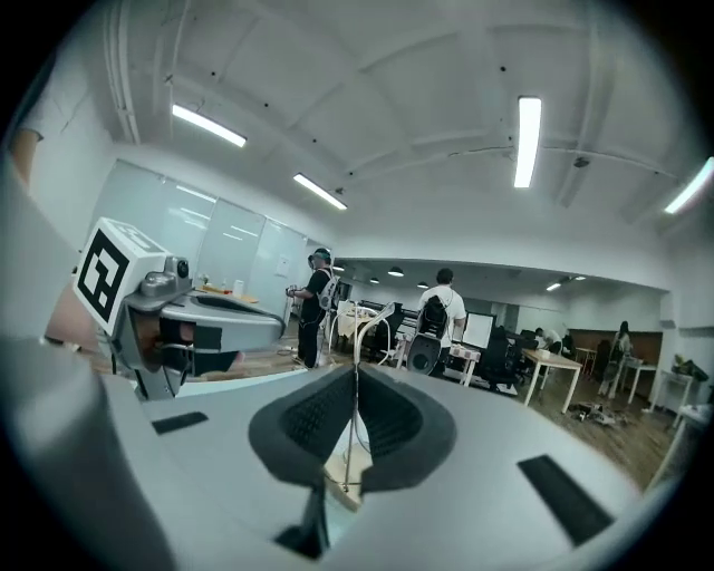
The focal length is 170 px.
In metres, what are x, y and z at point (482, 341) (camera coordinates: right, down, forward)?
(1.466, 0.684, 1.624)

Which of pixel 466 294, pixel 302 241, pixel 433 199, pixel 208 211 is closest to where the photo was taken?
pixel 208 211

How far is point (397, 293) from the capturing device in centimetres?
620.8

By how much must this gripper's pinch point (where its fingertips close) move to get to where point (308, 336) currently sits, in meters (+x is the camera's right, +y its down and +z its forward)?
(-0.630, 0.660, 2.040)

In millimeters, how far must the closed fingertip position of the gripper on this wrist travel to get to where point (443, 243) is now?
3444

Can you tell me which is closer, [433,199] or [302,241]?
[433,199]

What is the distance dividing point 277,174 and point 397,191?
2730 mm

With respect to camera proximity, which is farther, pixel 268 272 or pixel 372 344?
pixel 268 272

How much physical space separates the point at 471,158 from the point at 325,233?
12.017 ft

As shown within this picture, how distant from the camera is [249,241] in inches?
116.90

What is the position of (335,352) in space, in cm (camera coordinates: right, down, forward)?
(-38.0, 127.6, 291.5)

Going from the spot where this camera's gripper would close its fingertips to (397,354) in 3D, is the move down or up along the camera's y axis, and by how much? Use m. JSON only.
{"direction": "down", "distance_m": 0.915}

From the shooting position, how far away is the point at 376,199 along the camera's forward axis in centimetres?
402.0

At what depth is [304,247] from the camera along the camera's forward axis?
397.1 centimetres

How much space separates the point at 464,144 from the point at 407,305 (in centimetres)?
515.4

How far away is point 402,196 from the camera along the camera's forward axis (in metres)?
3.653

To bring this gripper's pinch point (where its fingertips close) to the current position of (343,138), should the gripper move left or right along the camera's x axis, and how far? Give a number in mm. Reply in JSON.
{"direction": "left", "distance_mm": 215}

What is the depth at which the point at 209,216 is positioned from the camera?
2319mm

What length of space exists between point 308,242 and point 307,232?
25.5cm

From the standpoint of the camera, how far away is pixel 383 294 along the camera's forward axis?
613.0cm

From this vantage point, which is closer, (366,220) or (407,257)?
(407,257)

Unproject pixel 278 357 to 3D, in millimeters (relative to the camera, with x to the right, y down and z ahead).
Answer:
(-1202, 1153, 2342)

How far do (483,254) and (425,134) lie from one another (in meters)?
2.182

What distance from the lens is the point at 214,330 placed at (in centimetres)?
9.6

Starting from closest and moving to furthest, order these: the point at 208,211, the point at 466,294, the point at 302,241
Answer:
the point at 208,211, the point at 302,241, the point at 466,294

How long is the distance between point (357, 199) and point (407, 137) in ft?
7.103

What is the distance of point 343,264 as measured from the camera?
5.685 meters
